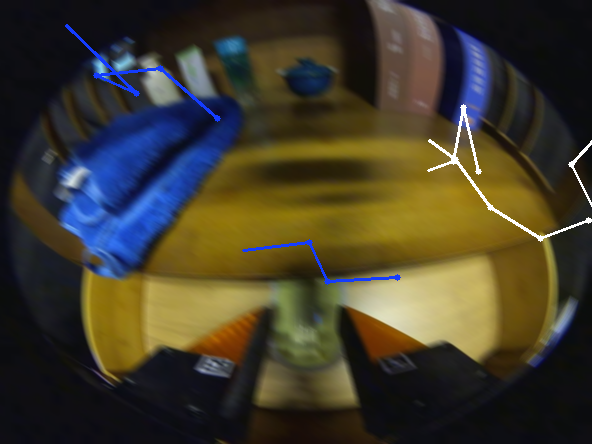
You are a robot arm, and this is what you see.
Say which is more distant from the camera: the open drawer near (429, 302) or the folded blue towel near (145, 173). The open drawer.
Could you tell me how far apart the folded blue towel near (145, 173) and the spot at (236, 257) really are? Approximately 3.6 in.
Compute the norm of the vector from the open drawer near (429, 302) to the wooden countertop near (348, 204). Approximately 7.2 in.
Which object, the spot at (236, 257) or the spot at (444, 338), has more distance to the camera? The spot at (444, 338).
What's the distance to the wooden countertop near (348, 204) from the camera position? Approximately 4.5 in.
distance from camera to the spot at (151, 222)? Approximately 4.2 in.
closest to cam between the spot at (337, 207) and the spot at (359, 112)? The spot at (337, 207).
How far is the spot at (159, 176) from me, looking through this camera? Approximately 4.6 in.
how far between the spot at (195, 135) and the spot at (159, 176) Approximately 1.9 in.
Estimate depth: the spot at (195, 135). Approximately 5.2 in.
